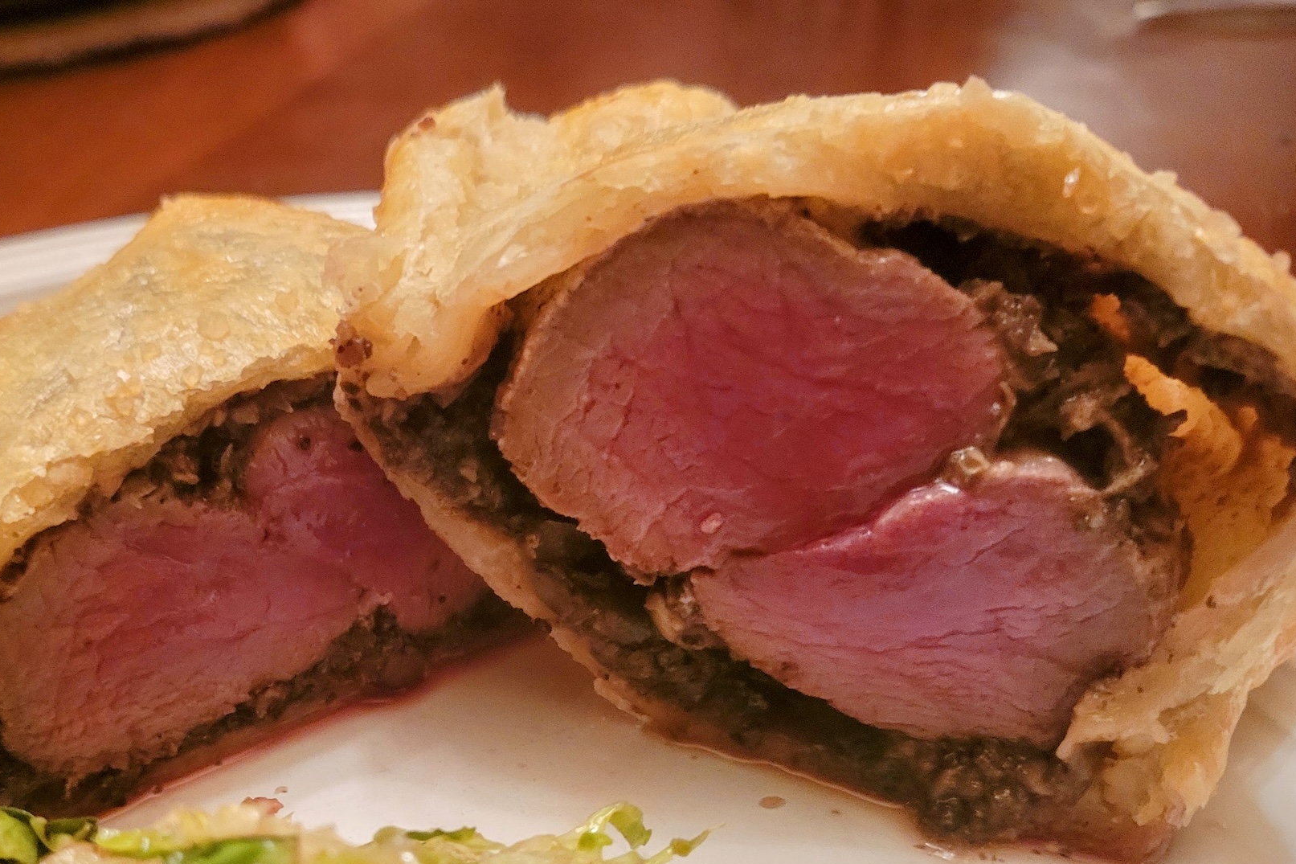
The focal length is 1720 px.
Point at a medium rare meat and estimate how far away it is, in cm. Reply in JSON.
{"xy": [202, 600], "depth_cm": 21.7}
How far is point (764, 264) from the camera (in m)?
0.18
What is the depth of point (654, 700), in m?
0.21
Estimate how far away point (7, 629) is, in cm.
20.1
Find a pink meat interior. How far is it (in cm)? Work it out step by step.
Location: (827, 473)
Opposite edges: (555, 287), (1114, 669)
Size in pixels = √((1114 - 555)² + (669 - 287)²) = 677 px
Physical size ≈ 7.6 cm
Depth = focal length × physical size / size in pixels = 1720 × 7.6 / 677 = 19.3 cm
